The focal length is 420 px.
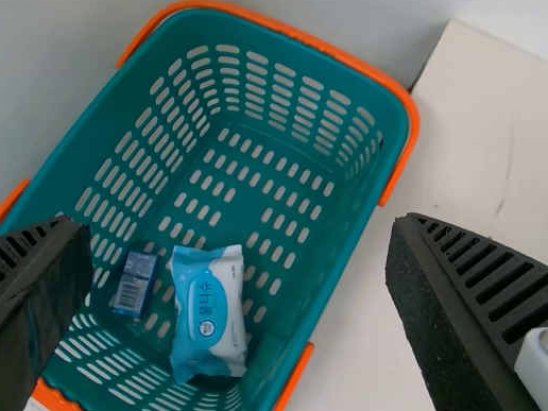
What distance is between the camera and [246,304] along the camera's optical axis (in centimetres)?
51.2

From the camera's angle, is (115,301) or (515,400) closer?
(515,400)

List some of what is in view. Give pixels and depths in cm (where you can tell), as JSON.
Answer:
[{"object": "deep teal perforated plastic basket", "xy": [354, 198]}, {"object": "small dark-blue packet", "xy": [135, 285], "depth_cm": 49.1}]

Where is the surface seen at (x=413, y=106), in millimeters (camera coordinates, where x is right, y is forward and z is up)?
(127, 374, 90)

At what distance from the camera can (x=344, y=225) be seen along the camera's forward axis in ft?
1.209

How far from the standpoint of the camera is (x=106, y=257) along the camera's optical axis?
18.89 inches

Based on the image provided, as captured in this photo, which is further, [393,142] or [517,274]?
[393,142]

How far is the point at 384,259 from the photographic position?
15.48 inches

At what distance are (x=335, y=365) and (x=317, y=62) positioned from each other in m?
0.288

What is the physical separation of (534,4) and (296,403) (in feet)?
1.458

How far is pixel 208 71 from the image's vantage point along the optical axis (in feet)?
1.572

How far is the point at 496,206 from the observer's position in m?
0.409

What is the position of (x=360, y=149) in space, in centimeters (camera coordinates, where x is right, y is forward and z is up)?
(9.8, 47.2, 6.4)

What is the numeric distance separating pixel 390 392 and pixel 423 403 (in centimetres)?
2.9

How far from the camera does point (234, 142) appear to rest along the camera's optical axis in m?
0.574

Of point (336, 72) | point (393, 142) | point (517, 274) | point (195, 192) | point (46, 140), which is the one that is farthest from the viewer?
point (195, 192)

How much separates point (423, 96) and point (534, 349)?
1.376 ft

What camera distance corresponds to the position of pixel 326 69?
1.359 feet
